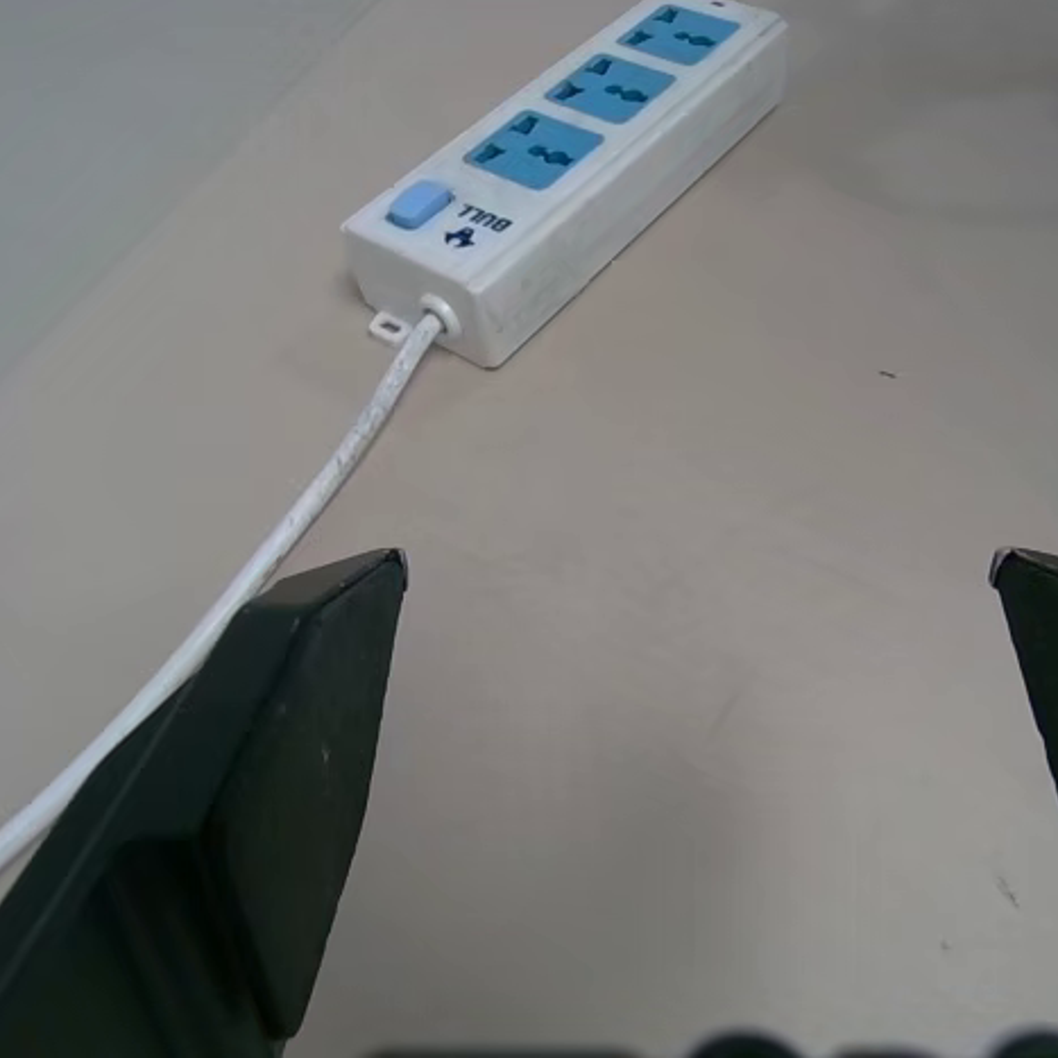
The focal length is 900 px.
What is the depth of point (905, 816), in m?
0.20
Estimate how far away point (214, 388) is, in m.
0.29
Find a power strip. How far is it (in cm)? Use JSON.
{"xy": [499, 229], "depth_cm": 25.8}
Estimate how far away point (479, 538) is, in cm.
24.5
